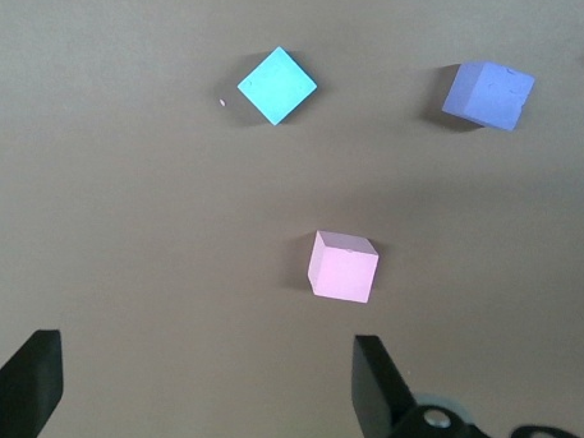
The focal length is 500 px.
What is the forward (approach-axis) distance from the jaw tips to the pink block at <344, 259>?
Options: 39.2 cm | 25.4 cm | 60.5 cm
39.2 cm

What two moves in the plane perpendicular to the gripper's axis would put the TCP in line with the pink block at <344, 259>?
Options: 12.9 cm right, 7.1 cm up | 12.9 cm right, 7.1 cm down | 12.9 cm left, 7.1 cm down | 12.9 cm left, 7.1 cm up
12.9 cm right, 7.1 cm down

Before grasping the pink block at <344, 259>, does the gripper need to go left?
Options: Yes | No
No

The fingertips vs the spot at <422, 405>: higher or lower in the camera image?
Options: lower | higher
higher

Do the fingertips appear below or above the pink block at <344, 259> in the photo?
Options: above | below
below

